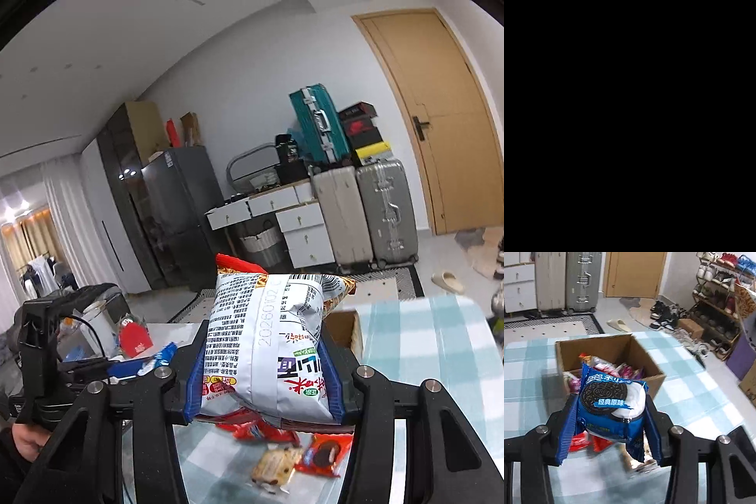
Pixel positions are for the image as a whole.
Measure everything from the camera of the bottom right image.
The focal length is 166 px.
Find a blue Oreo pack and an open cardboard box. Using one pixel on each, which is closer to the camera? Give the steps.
Blue Oreo pack: at (612, 402), depth ≈ 10.0 cm
Open cardboard box: at (636, 348), depth ≈ 43.5 cm
Comparison: 10.0 < 43.5
Closer: blue Oreo pack
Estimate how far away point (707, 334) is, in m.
1.558
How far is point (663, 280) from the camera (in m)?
2.369
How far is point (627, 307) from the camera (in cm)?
203.4
